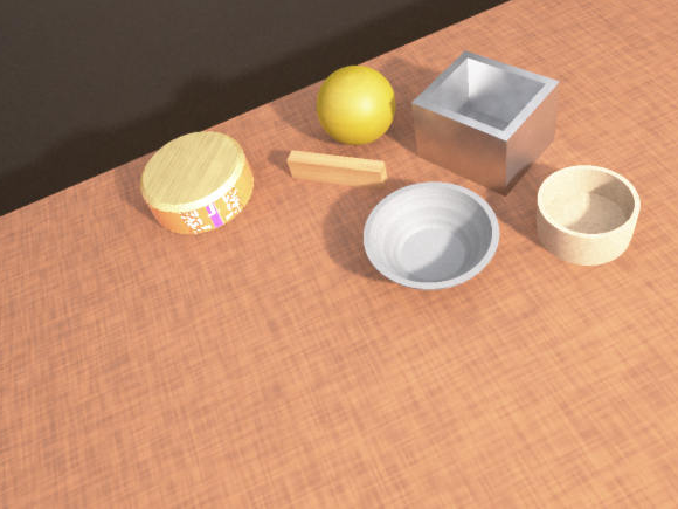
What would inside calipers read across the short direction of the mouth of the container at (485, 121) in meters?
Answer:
~0.05m.
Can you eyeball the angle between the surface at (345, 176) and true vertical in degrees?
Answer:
~0 degrees.
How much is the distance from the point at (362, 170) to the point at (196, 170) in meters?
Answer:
~0.13m.
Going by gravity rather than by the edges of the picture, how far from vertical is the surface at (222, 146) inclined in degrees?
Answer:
~90 degrees.
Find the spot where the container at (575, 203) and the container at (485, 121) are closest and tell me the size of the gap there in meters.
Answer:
~0.03m.
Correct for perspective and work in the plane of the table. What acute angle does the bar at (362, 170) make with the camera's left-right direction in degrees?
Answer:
~19 degrees.
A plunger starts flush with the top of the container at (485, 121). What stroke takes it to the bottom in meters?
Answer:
~0.05m.
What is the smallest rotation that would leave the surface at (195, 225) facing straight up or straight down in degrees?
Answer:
~90 degrees.
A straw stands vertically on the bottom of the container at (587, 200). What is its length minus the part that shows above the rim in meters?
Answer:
~0.02m.
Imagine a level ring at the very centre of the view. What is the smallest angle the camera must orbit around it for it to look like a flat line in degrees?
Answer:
~53 degrees.
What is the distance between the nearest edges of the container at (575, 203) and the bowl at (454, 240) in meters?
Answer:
~0.03m.
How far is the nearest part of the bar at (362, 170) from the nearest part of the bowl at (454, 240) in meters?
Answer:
~0.03m.
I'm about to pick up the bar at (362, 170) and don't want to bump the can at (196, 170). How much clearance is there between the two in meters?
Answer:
~0.03m.
